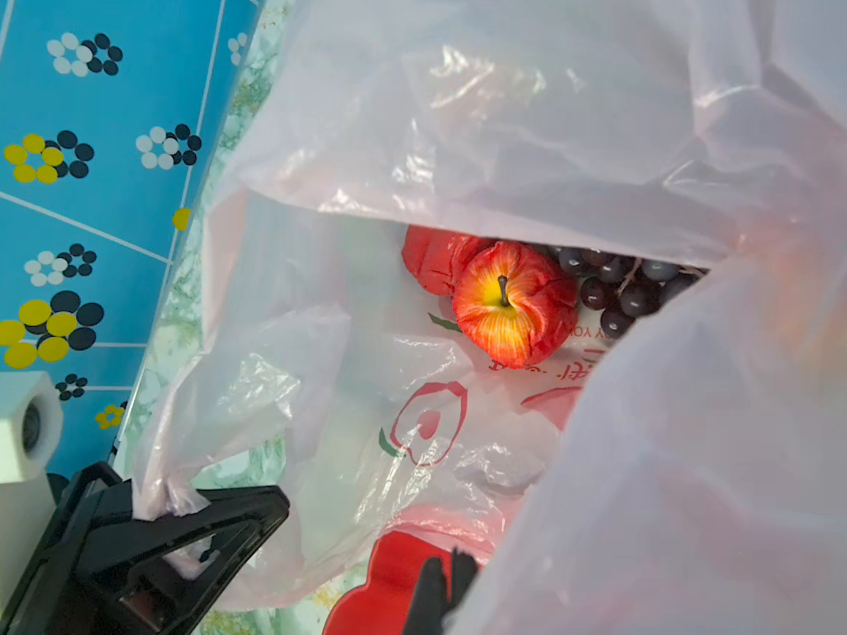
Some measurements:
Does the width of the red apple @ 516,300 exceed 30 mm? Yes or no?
yes
